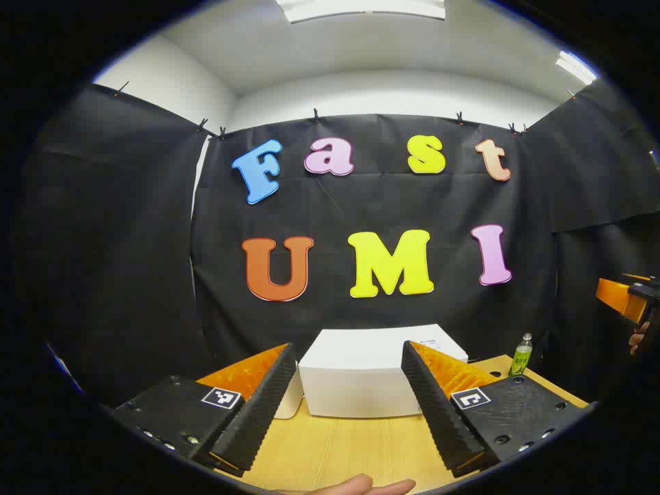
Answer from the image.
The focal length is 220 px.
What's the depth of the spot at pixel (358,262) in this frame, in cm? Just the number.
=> 87.5
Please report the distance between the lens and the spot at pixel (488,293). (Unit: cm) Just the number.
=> 74.7
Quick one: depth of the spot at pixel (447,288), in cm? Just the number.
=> 78.7
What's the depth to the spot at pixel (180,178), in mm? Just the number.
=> 815
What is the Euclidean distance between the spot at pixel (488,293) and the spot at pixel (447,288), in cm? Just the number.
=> 20.6
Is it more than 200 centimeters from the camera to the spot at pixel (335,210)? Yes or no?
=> no
